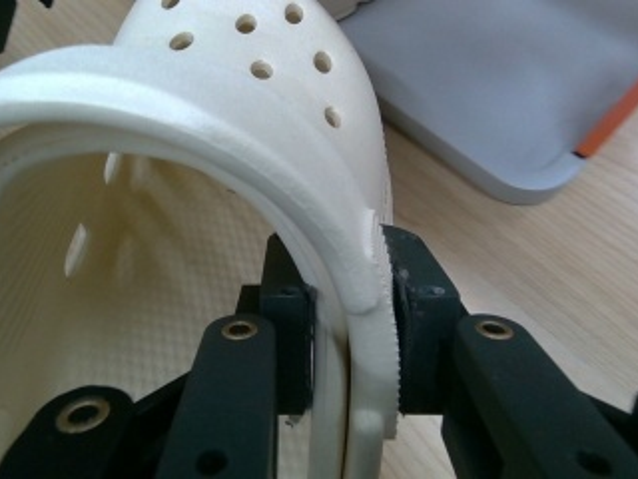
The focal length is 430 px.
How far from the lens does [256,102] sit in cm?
7.2

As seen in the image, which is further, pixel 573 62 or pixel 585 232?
pixel 573 62

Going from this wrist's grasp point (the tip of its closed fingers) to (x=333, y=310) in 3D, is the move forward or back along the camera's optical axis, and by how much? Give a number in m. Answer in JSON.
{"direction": "back", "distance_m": 0.033}

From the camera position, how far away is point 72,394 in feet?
0.196

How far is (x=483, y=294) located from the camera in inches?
6.89

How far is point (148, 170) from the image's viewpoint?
0.675ft

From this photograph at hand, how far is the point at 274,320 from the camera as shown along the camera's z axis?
78mm

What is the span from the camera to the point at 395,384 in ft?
0.258

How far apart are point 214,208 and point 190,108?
137 mm

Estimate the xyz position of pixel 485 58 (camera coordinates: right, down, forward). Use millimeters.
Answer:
(80, -87, 209)

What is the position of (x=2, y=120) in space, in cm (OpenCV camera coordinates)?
(-4.6, -1.7, 6.2)

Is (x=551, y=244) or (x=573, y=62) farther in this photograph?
(x=573, y=62)

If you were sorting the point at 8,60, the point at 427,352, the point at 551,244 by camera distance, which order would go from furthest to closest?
the point at 8,60
the point at 551,244
the point at 427,352

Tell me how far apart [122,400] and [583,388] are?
16.2cm

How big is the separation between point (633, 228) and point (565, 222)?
2.6cm

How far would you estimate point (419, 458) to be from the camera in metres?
0.154

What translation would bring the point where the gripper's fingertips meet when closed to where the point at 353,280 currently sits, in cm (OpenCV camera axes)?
(0.0, 0.1, -3.9)

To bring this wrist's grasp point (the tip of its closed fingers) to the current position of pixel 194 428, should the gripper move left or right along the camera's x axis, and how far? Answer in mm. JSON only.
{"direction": "left", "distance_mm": 20}

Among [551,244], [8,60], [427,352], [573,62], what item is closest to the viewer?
[427,352]

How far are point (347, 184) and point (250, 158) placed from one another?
0.94 inches

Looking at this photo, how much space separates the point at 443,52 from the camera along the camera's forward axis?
213 mm

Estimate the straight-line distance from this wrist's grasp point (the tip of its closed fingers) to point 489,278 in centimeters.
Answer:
9.1

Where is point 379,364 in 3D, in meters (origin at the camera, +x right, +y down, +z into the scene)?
(0.011, 0.022, 0.077)

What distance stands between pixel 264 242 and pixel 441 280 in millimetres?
115

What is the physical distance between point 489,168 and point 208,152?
0.150 m

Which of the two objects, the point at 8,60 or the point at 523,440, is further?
the point at 8,60

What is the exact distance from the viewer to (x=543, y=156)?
184mm
